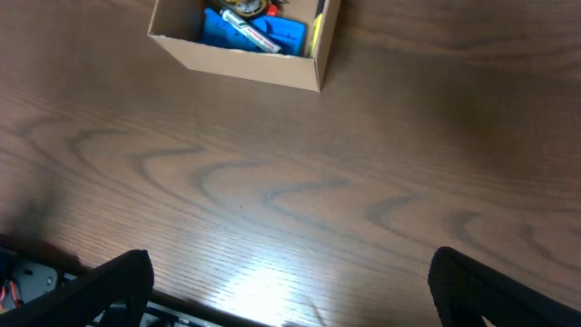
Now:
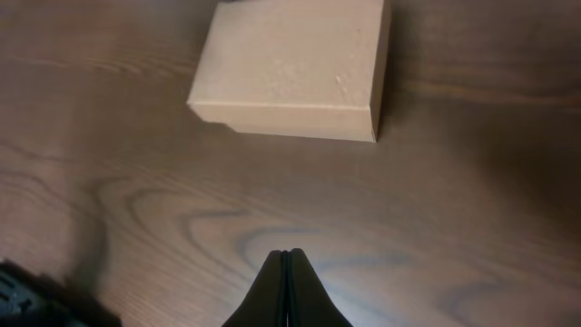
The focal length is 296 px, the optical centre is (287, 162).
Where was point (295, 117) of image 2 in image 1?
[251, 55]
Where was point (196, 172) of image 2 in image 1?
[147, 111]
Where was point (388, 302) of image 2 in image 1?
[328, 217]
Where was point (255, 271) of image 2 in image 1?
[214, 201]
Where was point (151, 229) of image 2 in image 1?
[102, 169]
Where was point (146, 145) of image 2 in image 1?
[87, 84]
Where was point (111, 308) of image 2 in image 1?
[65, 247]
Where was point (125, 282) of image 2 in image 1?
[78, 221]
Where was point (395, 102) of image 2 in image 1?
[339, 48]
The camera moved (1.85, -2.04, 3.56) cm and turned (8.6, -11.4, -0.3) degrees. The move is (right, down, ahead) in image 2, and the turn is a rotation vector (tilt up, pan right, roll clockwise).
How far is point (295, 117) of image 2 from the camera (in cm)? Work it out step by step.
Same point in image 1: (251, 55)
Lens distortion: small
Corrected for the turn = (251, 55) rotated by (-8.6, 11.4, 0.3) degrees = (311, 103)
Disparity in x = 311 − 295 = 16 px
Pixels from centre = 311 − 287 = 24 px
Depth = (focal length × move right − pixels from centre × move ahead) / disparity = (296 × 1.85 − 24 × 3.56) / 16 = (547.6 − 85.44) / 16 = 462.16 / 16 = 28.9 cm
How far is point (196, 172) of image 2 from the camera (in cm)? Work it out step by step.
Same point in image 1: (147, 111)
Lens distortion: small
Corrected for the turn = (147, 111) rotated by (-8.6, 11.4, 0.3) degrees = (215, 157)
Disparity in x = 215 − 196 = 19 px
Pixels from centre = 215 − 287 = -72 px
Depth = (focal length × move right − pixels from centre × move ahead) / disparity = (296 × 1.85 − (-72) × 3.56) / 19 = (547.6 − (-256.32)) / 19 = 803.92 / 19 = 42.3 cm
